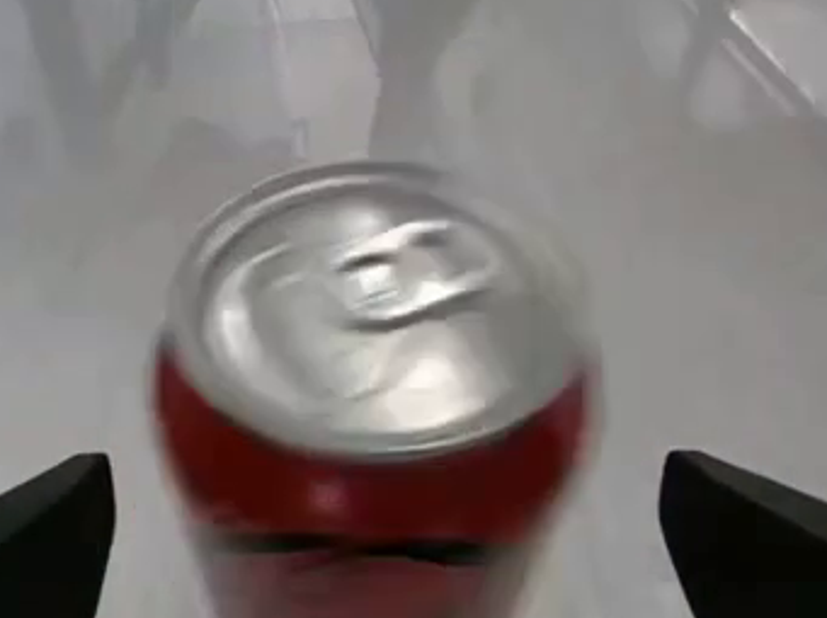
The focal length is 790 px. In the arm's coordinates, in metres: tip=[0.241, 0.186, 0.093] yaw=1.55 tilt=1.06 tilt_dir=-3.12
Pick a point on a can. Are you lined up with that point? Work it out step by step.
Can: pixel (374, 374)
Where the gripper would land, going straight down: (402, 492)
Gap right in the image ≈ -0.003 m
Gap up in the image ≈ 0.007 m
Image right, in the arm's axes = (cos(yaw), sin(yaw)) = (cos(1.55), sin(1.55)) = (0.021, 1.000)
Image up, in the arm's axes = (-sin(yaw), cos(yaw)) = (-1.000, 0.021)
Move = gap right × image right + gap up × image up = -0.003 × (0.021, 1.000) + 0.007 × (-1.000, 0.021) = (-0.007, -0.003) m
New position = tip + move = (0.241, 0.186) + (-0.007, -0.003) = (0.234, 0.183) m
Distance to move = √((-0.007)² + (-0.003)²) = 0.008 m
Lined up (within 0.02 m)? 0.008 < 0.02, so yes
